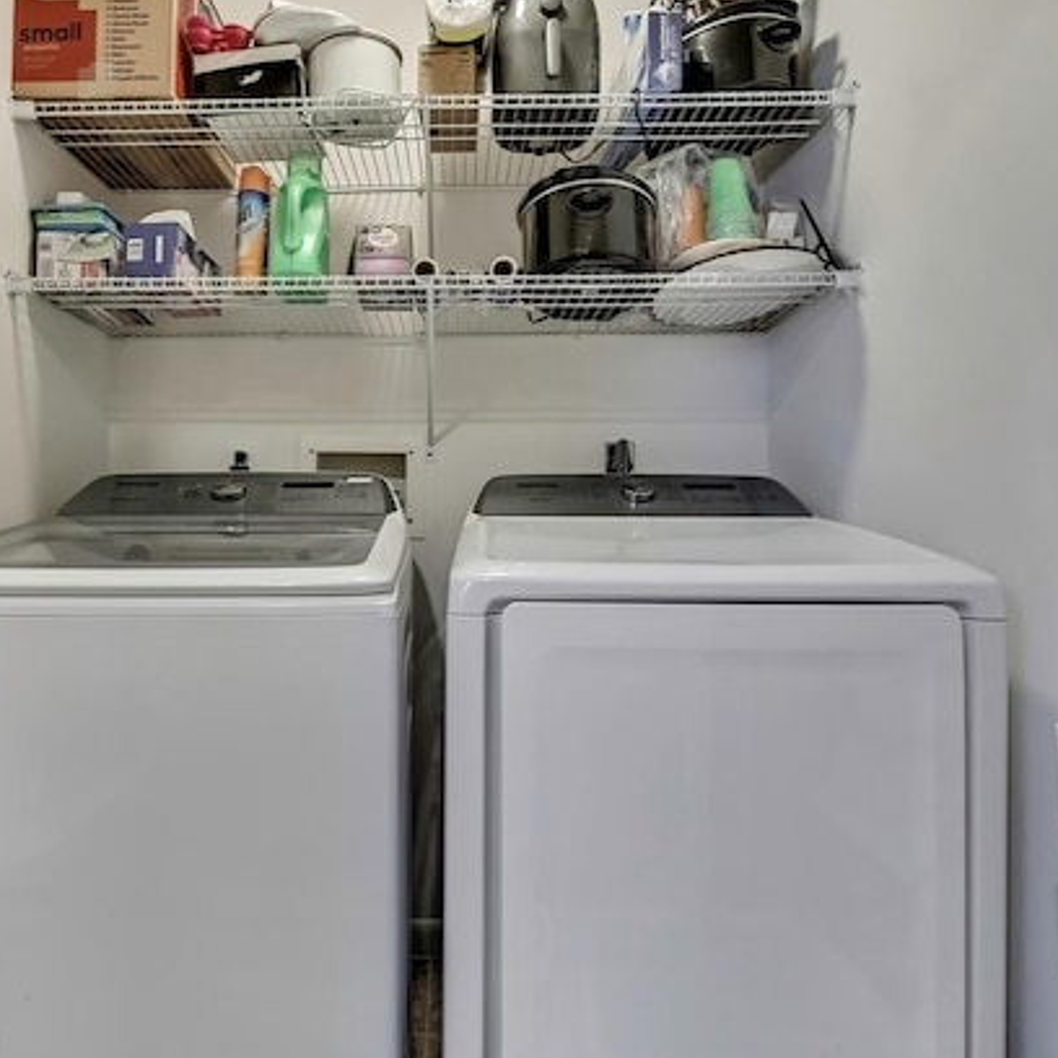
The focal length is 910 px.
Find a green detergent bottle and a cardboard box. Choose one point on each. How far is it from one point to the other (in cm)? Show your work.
Green detergent bottle: at (299, 229), depth: about 145.8 cm
Cardboard box: at (449, 84), depth: about 143.1 cm
Difference in the image plane: about 32.7 cm
Depth difference = 145.8 - 143.1 = 2.7 cm
Straight-line distance = sqrt(difference in the image plane^2 + depth difference^2) = sqrt(32.7^2 + 2.7^2) = 32.8 cm
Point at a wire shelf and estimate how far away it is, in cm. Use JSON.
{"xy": [436, 302], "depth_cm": 151.7}
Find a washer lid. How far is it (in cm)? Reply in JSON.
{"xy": [182, 543], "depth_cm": 122.3}
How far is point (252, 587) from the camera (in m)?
1.004
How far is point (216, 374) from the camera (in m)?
1.748
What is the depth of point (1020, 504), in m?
1.036
